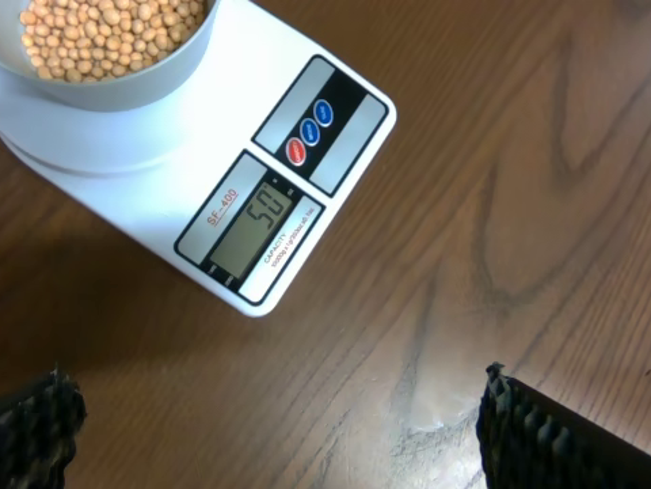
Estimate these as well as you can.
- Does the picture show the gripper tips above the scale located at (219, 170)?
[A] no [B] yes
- [A]
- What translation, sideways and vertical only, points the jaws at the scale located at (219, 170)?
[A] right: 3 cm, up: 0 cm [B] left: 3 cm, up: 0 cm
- [B]
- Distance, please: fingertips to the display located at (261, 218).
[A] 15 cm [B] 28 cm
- [A]
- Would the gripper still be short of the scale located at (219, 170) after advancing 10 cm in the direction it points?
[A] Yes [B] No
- [A]
